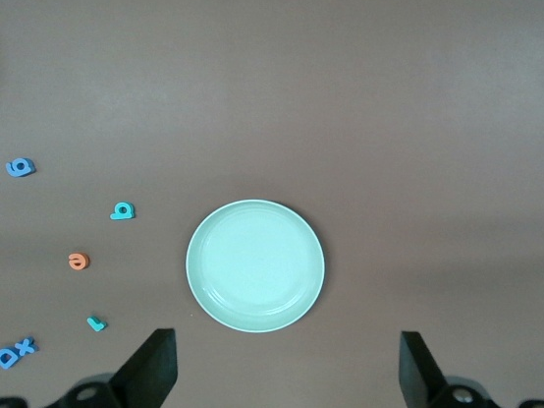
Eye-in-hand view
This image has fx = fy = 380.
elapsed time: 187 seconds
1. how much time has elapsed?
187 seconds have elapsed.
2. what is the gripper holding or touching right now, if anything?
nothing at all
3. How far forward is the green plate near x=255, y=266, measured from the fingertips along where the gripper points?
397 millimetres
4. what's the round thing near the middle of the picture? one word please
plate
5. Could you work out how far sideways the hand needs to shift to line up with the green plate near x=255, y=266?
left 76 millimetres
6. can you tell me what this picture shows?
a pale turquoise plate sits on a plain grey-brown surface with a few small colorful letter-shaped pieces off to the left and dark gripper fingers at the bottom edge.
